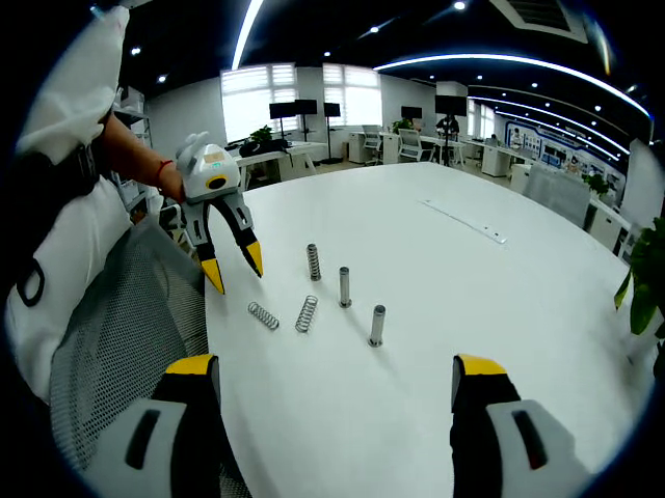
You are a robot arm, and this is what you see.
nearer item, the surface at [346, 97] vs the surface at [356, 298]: The surface at [356, 298]
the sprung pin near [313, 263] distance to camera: 32.4 centimetres
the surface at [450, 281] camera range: 31.5 centimetres
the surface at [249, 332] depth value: 25.8 centimetres
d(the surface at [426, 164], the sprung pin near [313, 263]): 111.5 centimetres
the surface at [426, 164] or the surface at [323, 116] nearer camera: The surface at [426, 164]
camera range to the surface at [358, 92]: 420.5 centimetres
